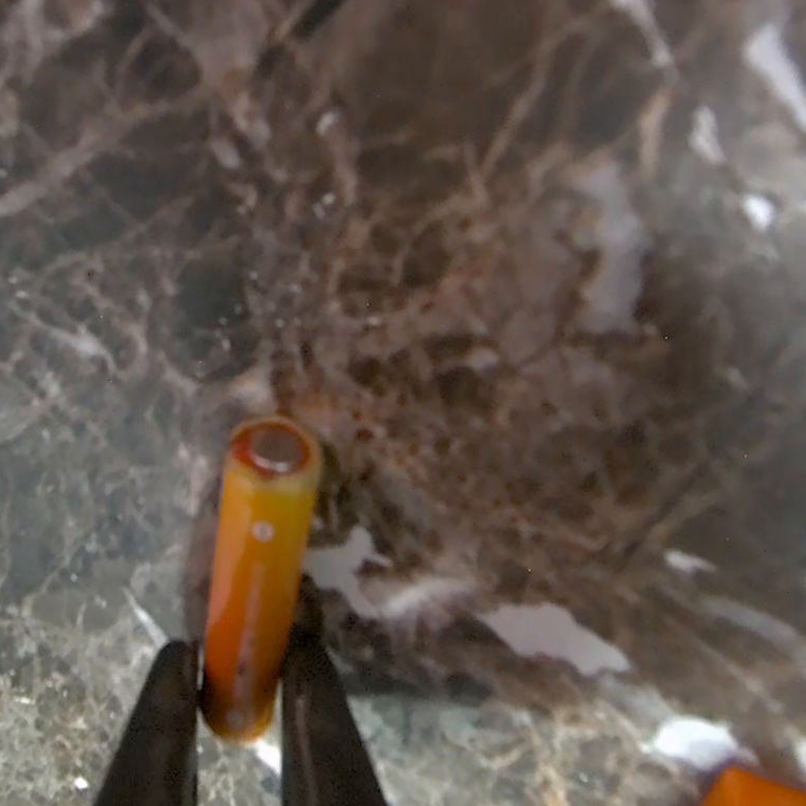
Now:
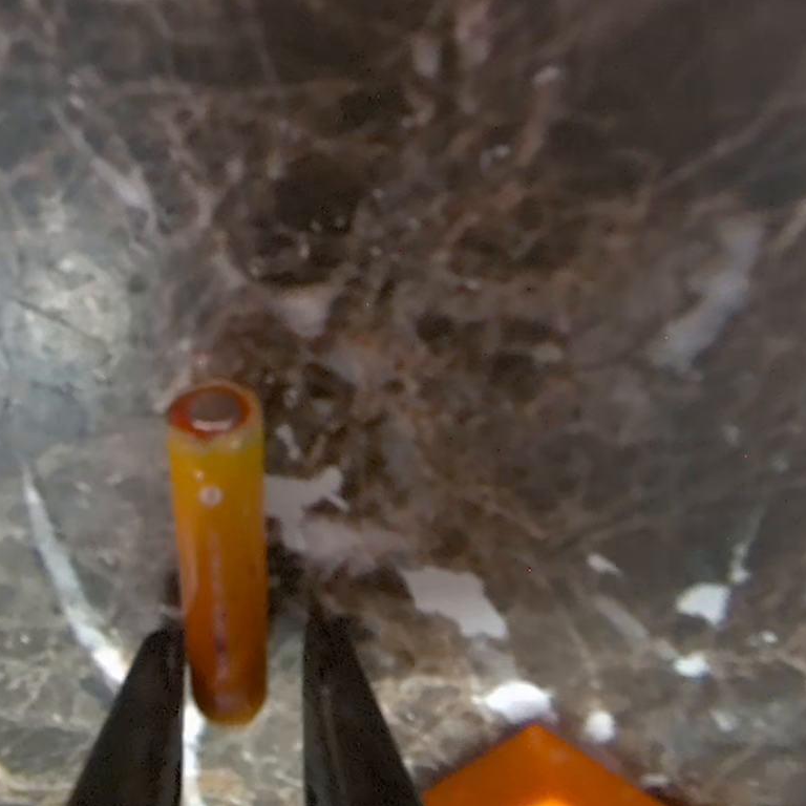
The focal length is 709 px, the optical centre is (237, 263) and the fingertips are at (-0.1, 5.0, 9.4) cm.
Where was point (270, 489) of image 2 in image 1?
[315, 560]
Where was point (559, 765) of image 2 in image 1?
out of view
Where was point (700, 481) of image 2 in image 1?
[735, 438]
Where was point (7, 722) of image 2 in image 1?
out of view
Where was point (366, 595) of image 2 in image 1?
[459, 649]
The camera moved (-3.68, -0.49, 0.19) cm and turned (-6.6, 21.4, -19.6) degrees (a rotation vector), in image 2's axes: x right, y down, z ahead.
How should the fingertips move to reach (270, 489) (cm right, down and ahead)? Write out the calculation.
Match in image 1: (315, 560)
Lens distortion: small
With the camera's turn undone = (315, 560) rotated by (6.6, -21.4, 19.6) degrees = (-41, 445)
Disparity in x = -41 - 270 = -311 px
Pixels from centre = -41 - 237 = -278 px
Depth = (focal length · move right - pixels from centre · move ahead) / disparity = (709 · (-3.68) - (-278) · 0.19) / (-311) = (-2609.12 - (-52.82)) / (-311) = -2556.3 / (-311) = 8.2 cm
Right of the camera ≈ 0.4 cm
Down from the camera ≈ 2.4 cm
Offset = (right, down, depth) - fingertips = (0.4, 2.4, 8.2) - (-0.1, 5.0, 9.4) = (0.5, -2.6, -1.2) cm
If I closed now, would that point be between the fingertips? no
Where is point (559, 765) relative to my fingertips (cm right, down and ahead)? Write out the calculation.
Match in image 1: out of view, so can't triangulate
Estimated depth ≈ 9.3 cm
Right of the camera ≈ 4.2 cm
Down from the camera ≈ 6.1 cm
Offset = (right, down, depth) - fingertips = (4.2, 6.1, 9.3) - (-0.1, 5.0, 9.4) = (4.3, 1.1, -0.1) cm
If I closed now, would that point be between the fingertips? maybe
